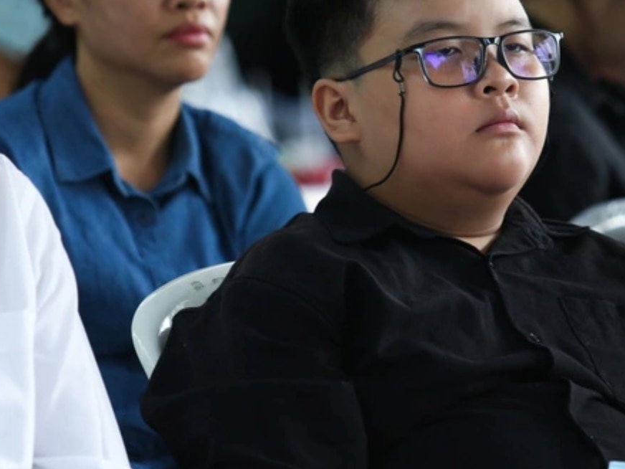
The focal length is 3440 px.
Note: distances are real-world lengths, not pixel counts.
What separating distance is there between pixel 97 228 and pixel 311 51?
0.90m

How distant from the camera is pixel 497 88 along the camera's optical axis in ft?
14.0

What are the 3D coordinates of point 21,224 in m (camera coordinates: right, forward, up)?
(-0.35, 4.19, 0.01)

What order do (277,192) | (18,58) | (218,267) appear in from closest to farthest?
(218,267) < (277,192) < (18,58)

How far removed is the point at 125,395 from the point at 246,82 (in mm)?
8277

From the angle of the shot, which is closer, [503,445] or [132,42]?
[503,445]

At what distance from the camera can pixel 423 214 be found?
175 inches

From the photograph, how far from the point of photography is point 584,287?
4.43m

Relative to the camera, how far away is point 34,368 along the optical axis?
410cm

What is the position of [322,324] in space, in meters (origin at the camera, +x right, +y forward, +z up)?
(0.01, 4.06, -0.11)

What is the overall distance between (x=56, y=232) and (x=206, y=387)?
377 millimetres

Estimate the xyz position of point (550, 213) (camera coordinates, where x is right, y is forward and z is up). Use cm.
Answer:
(44, 638, 4)

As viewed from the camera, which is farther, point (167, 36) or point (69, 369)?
point (167, 36)

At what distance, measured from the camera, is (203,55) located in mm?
5905

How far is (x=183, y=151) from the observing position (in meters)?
5.84

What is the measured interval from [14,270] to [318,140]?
8473 mm

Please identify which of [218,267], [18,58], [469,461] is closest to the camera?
[469,461]

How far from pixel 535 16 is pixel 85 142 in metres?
1.97

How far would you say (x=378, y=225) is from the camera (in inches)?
170

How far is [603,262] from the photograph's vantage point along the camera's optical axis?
15.1 ft

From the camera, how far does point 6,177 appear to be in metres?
4.26

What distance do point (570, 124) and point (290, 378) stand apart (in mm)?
2867

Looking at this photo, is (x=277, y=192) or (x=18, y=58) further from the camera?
(x=18, y=58)
